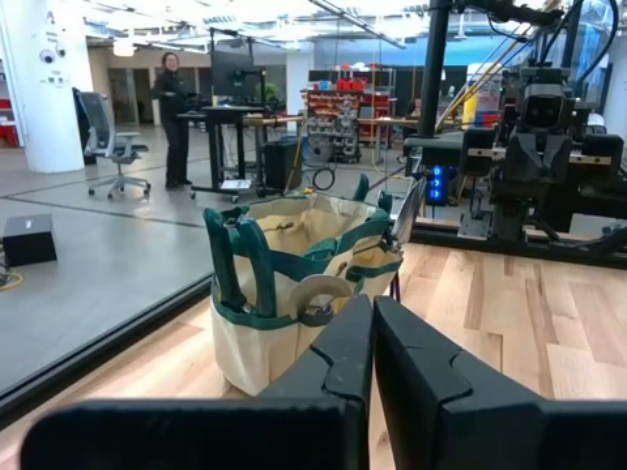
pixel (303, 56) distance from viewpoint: 183.0 in
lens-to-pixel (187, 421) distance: 1.4 in
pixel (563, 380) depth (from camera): 15.4 in
